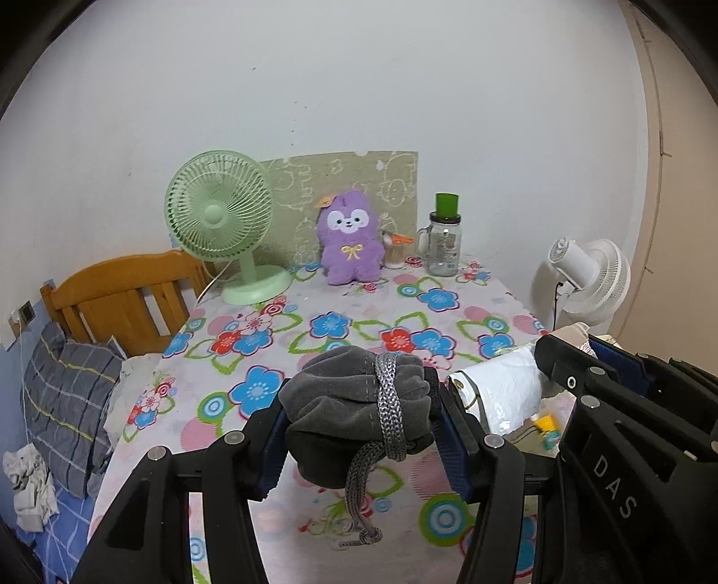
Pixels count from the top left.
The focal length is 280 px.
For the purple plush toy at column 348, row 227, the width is 128 mm.
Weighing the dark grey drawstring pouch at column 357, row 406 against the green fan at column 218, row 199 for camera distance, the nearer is the dark grey drawstring pouch.
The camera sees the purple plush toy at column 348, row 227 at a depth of 577 mm.
